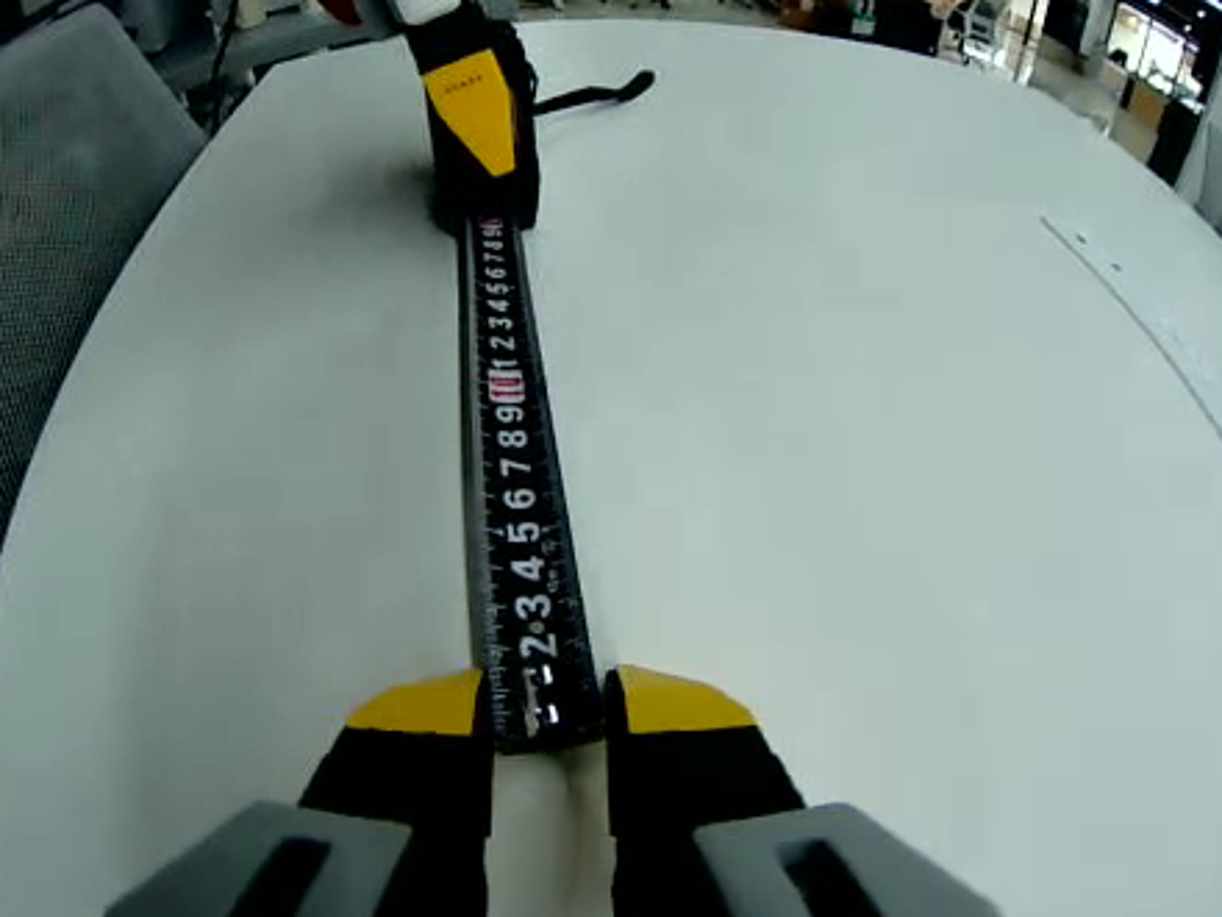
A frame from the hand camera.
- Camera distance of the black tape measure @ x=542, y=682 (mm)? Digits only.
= 111
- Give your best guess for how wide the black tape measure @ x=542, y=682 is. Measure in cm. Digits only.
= 2.4
